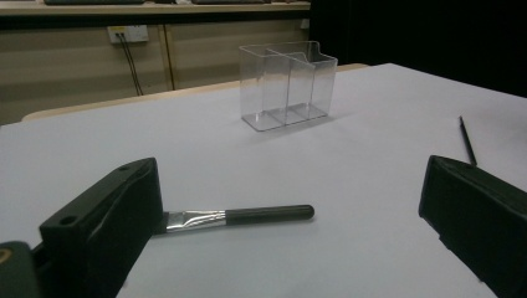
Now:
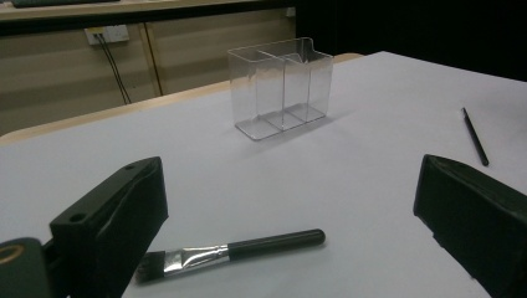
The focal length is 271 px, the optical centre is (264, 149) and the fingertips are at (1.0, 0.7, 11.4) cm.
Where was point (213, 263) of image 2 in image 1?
[211, 225]
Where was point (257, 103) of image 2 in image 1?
[264, 98]
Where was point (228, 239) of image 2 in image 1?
[226, 206]
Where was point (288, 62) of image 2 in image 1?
[295, 62]
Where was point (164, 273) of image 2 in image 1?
[167, 230]
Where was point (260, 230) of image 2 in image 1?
[256, 201]
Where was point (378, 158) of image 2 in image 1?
[374, 154]
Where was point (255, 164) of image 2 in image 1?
[257, 151]
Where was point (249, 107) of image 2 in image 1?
[255, 100]
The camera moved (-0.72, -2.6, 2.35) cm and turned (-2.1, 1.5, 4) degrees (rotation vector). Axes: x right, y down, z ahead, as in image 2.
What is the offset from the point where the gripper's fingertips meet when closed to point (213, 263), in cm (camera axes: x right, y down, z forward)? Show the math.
Match in image 1: (211, 225)
Lens distortion: small
Corrected for the turn = (211, 225) rotated by (2.1, -1.5, -4) degrees = (209, 218)
Disparity in y = 218 - 263 = -45 px
Pixels from centre = 218 - 149 = 69 px
Depth = (focal length · move down - pixels from centre · move ahead) / disparity = (271 · (-2.6) - 69 · 2.35) / (-45) = (-704.6 - 162.15) / (-45) = -866.75 / (-45) = 19.3 cm
Right of the camera = (x - centre x) · depth / focal length = (213 - 264) · 19.3 / 271 = -3.6 cm
Down from the camera = (y - centre y) · depth / focal length = (263 - 149) · 19.3 / 271 = 8.1 cm
Offset = (right, down, depth) - fingertips = (-3.6, 8.1, 19.3) - (1.0, 0.7, 11.4) = (-4.6, 7.4, 7.9) cm
Would closing now pinch that exact spot? no
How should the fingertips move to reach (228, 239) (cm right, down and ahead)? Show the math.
Match in image 1: (226, 206)
Lens distortion: small
Corrected for the turn = (226, 206) rotated by (2.1, -1.5, -4) degrees = (223, 199)
Disparity in y = 199 - 239 = -40 px
Pixels from centre = 199 - 149 = 50 px
Depth = (focal length · move down - pixels from centre · move ahead) / disparity = (271 · (-2.6) - 50 · 2.35) / (-40) = (-704.6 - 117.5) / (-40) = -822.1 / (-40) = 20.6 cm
Right of the camera = (x - centre x) · depth / focal length = (228 - 264) · 20.6 / 271 = -2.7 cm
Down from the camera = (y - centre y) · depth / focal length = (239 - 149) · 20.6 / 271 = 6.8 cm
Offset = (right, down, depth) - fingertips = (-2.7, 6.8, 20.6) - (1.0, 0.7, 11.4) = (-3.7, 6.1, 9.2) cm
Would closing now pinch that exact spot? no
